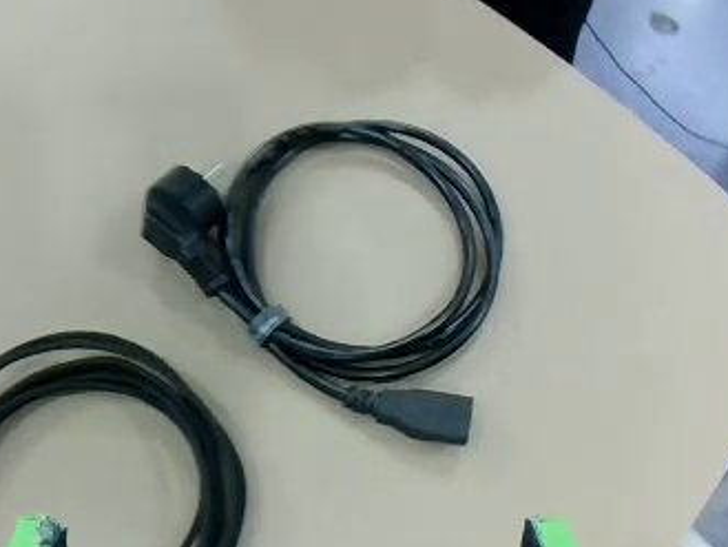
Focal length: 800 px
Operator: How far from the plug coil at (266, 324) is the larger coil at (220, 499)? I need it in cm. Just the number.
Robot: 8.5
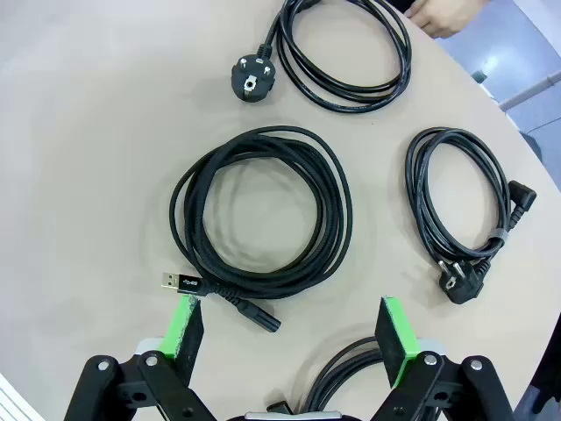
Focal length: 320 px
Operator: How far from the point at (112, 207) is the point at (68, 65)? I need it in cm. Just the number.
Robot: 16.0
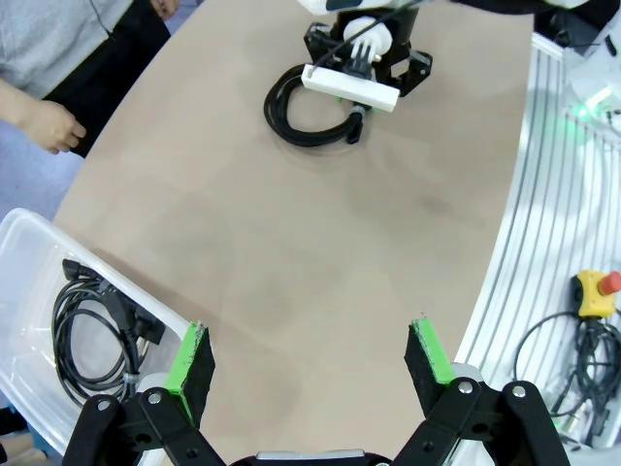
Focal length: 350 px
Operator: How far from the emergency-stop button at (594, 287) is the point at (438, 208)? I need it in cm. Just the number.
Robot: 35.7
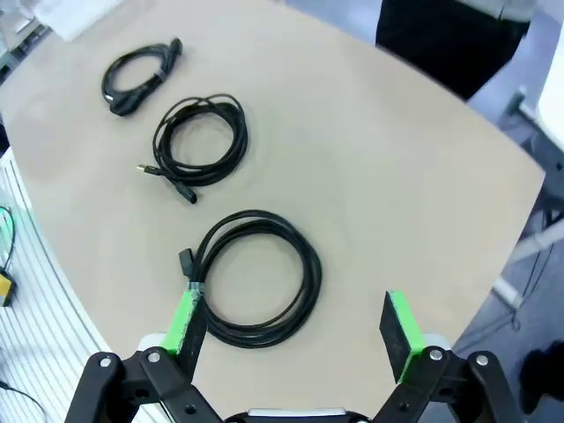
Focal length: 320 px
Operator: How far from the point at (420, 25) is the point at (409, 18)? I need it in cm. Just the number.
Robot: 3.1
